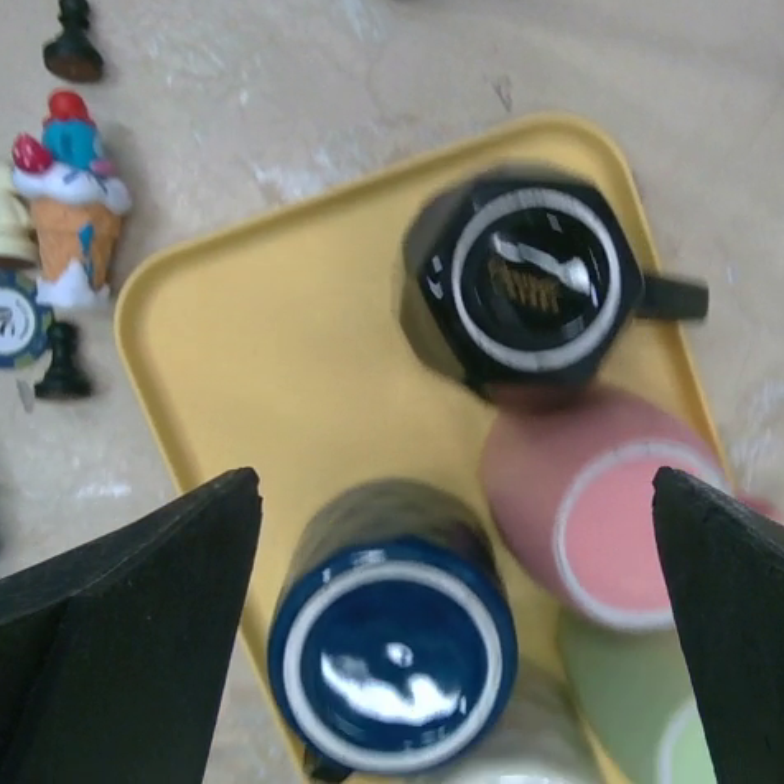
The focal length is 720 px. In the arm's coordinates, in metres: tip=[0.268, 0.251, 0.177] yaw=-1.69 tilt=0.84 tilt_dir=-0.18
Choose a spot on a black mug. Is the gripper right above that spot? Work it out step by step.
Black mug: pixel (524, 292)
Spot straight below the gripper: (429, 468)
Error right in the picture ≈ 0.022 m
Error up in the picture ≈ 0.056 m
Picture right, in the arm's axes = (cos(yaw), sin(yaw)) = (cos(-1.69), sin(-1.69)) = (-0.119, -0.993)
Picture up, in the arm's axes = (-sin(yaw), cos(yaw)) = (0.993, -0.119)
Move = error right × picture right + error up × picture up = 0.022 × (-0.119, -0.993) + 0.056 × (0.993, -0.119) = (0.053, -0.029) m
Goal = tip + move = (0.268, 0.251) + (0.053, -0.029) = (0.321, 0.222) m
Length of the move = √(0.053² + (-0.029)²) = 0.060 m
Lined up (within 0.02 m)? 0.060 ≥ 0.02, so no
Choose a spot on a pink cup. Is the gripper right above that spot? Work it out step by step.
Pink cup: pixel (606, 521)
Spot straight below the gripper: (429, 468)
Error right in the picture ≈ 0.049 m
Error up in the picture ≈ -0.009 m
Picture right, in the arm's axes = (cos(yaw), sin(yaw)) = (cos(-1.69), sin(-1.69)) = (-0.119, -0.993)
Picture up, in the arm's axes = (-sin(yaw), cos(yaw)) = (0.993, -0.119)
Move = error right × picture right + error up × picture up = 0.049 × (-0.119, -0.993) + (-0.009) × (0.993, -0.119) = (-0.015, -0.048) m
Goal = tip + move = (0.268, 0.251) + (-0.015, -0.048) = (0.253, 0.203) m
Length of the move = √((-0.015)² + (-0.048)²) = 0.050 m
Lined up (within 0.02 m)? 0.050 ≥ 0.02, so no
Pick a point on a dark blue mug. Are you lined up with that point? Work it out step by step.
Dark blue mug: pixel (394, 643)
Spot straight below the gripper: (429, 468)
Error right in the picture ≈ -0.013 m
Error up in the picture ≈ -0.050 m
Picture right, in the arm's axes = (cos(yaw), sin(yaw)) = (cos(-1.69), sin(-1.69)) = (-0.119, -0.993)
Picture up, in the arm's axes = (-sin(yaw), cos(yaw)) = (0.993, -0.119)
Move = error right × picture right + error up × picture up = -0.013 × (-0.119, -0.993) + (-0.050) × (0.993, -0.119) = (-0.048, 0.019) m
Goal = tip + move = (0.268, 0.251) + (-0.048, 0.019) = (0.220, 0.270) m
Length of the move = √((-0.048)² + 0.019²) = 0.052 m
Lined up (within 0.02 m)? 0.052 ≥ 0.02, so no
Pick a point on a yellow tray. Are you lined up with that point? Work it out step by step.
Yellow tray: pixel (261, 371)
Spot straight below the gripper: (429, 468)
Error right in the picture ≈ -0.071 m
Error up in the picture ≈ 0.041 m
Picture right, in the arm's axes = (cos(yaw), sin(yaw)) = (cos(-1.69), sin(-1.69)) = (-0.119, -0.993)
Picture up, in the arm's axes = (-sin(yaw), cos(yaw)) = (0.993, -0.119)
Move = error right × picture right + error up × picture up = -0.071 × (-0.119, -0.993) + 0.041 × (0.993, -0.119) = (0.049, 0.066) m
Goal = tip + move = (0.268, 0.251) + (0.049, 0.066) = (0.317, 0.317) m
Length of the move = √(0.049² + 0.066²) = 0.082 m
Lined up (within 0.02 m)? 0.082 ≥ 0.02, so no
